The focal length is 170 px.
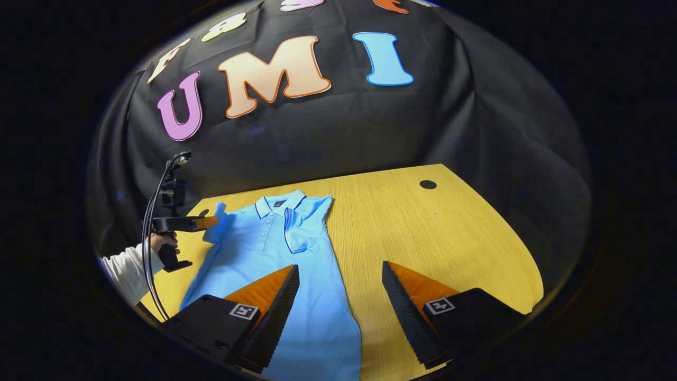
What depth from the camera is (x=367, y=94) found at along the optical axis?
1.453 ft

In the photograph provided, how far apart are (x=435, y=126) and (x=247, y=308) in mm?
722

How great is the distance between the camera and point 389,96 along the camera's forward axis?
44.8cm

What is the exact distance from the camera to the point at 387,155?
0.567m

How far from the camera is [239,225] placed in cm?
42.9

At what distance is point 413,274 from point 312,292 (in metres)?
0.207

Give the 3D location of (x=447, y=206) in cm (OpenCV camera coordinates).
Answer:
(27.5, 3.2, 36.6)

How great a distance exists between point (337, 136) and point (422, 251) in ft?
1.452

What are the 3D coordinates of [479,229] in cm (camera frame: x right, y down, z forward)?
(31.6, 8.9, 27.4)

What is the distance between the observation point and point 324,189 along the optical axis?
536 millimetres

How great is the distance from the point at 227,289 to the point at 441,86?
3.158 ft

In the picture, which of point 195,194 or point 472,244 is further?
point 195,194

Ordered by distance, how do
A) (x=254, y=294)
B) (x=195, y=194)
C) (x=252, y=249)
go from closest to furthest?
(x=254, y=294) → (x=252, y=249) → (x=195, y=194)

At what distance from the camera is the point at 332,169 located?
0.581 metres

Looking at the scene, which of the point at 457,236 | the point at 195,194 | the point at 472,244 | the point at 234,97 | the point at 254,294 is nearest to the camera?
the point at 254,294

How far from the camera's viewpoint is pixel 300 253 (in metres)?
0.326

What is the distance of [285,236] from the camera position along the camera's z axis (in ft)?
1.180

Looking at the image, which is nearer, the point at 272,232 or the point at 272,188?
the point at 272,232

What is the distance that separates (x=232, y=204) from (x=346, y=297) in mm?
535

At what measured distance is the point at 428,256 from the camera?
0.864 feet

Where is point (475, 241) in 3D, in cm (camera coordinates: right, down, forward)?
(28.3, 11.0, 25.5)

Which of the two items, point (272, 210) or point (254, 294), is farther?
point (272, 210)

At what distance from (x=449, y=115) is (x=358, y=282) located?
726 millimetres
